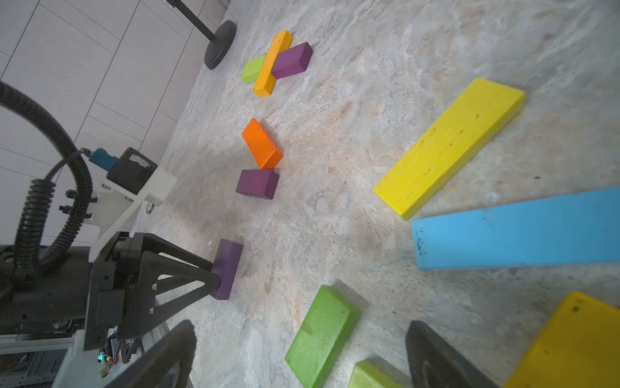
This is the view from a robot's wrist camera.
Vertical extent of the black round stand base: 19 mm
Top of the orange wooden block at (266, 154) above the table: 15 mm
